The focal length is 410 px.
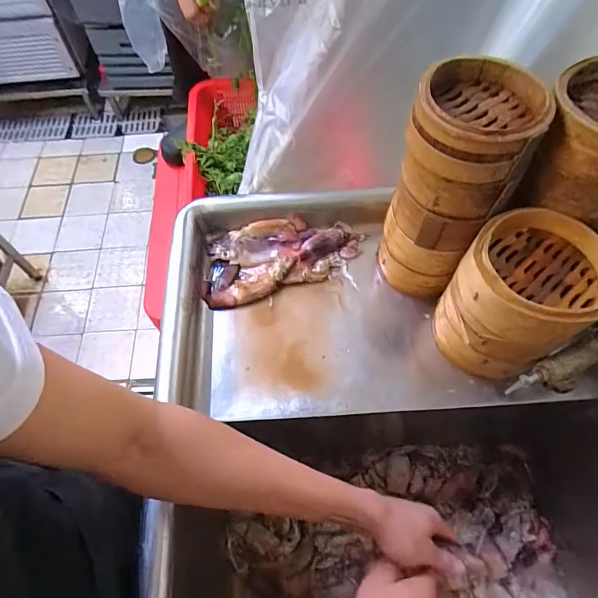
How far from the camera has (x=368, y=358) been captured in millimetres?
615

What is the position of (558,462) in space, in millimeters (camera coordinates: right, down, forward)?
(475, 300, 733)

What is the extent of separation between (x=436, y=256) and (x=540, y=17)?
1.060 ft

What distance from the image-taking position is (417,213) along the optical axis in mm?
535

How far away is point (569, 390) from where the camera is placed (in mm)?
575

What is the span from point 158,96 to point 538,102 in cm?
216.7

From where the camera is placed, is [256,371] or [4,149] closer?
[256,371]

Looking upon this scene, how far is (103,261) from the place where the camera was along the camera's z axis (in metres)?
1.733

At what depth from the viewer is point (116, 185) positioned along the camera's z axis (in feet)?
6.651

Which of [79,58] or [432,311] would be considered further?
[79,58]

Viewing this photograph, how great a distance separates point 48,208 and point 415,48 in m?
2.045

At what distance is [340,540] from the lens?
75.9cm

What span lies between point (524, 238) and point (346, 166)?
291mm

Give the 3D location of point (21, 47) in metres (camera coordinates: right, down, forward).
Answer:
(-1.473, -1.333, 2.209)

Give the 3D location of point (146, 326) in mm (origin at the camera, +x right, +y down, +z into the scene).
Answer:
(-602, 111, 1601)

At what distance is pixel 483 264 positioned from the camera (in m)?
0.479

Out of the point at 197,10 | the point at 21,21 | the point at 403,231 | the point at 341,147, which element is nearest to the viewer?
the point at 403,231

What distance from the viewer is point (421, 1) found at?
0.520 m

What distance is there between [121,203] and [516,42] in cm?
182.2

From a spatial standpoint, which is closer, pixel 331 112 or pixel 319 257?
pixel 331 112

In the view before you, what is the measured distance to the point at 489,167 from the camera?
444mm

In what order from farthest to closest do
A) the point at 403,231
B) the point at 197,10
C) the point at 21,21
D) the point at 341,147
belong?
the point at 21,21 → the point at 197,10 → the point at 341,147 → the point at 403,231

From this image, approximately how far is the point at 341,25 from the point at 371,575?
2.096 feet
